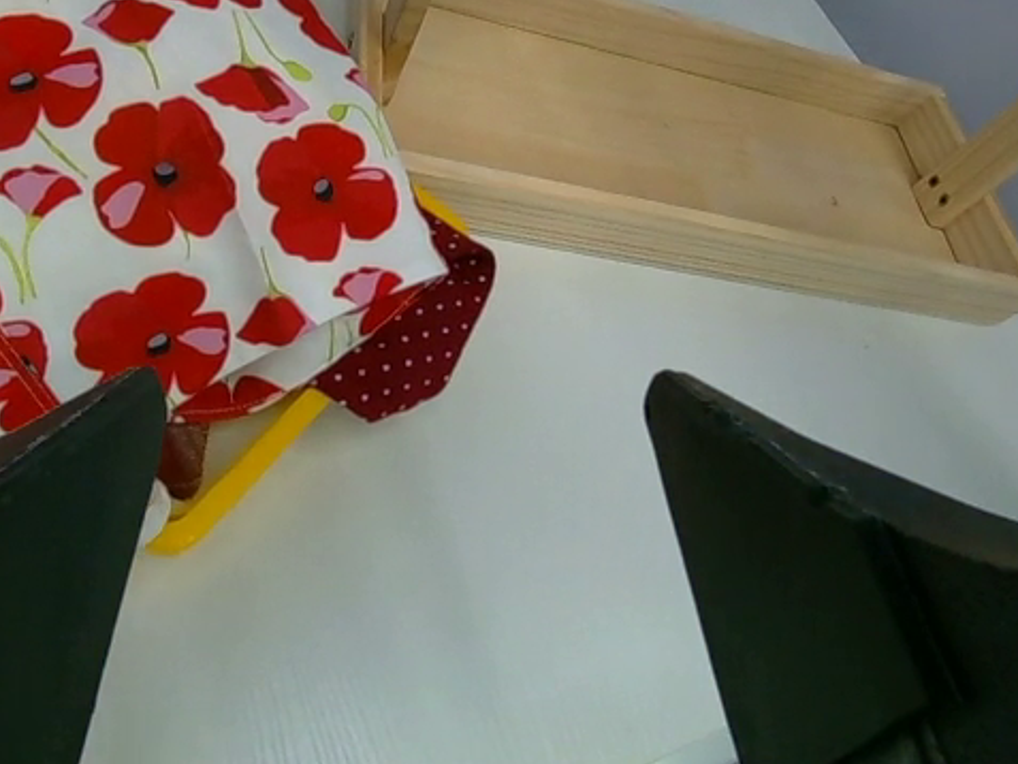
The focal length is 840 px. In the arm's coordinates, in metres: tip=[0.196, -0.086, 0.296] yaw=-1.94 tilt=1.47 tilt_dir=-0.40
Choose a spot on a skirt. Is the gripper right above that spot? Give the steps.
Skirt: pixel (16, 116)
Spot straight below the gripper: (215, 653)
Gap right in the picture ~ -0.116 m
Gap up in the picture ~ 0.156 m
Picture right, in the arm's axes = (cos(yaw), sin(yaw)) = (cos(-1.94), sin(-1.94)) = (-0.361, -0.933)
Picture up, in the arm's axes = (-sin(yaw), cos(yaw)) = (0.933, -0.361)
Move = gap right * picture right + gap up * picture up = -0.116 * (-0.361, -0.933) + 0.156 * (0.933, -0.361) = (0.187, 0.052) m
Target = tip + move = (0.196, -0.086) + (0.187, 0.052) = (0.383, -0.034) m
Length of the move = sqrt(0.187**2 + 0.052**2) = 0.194 m
Lined up (within 0.02 m)? 0.194 >= 0.02, so no
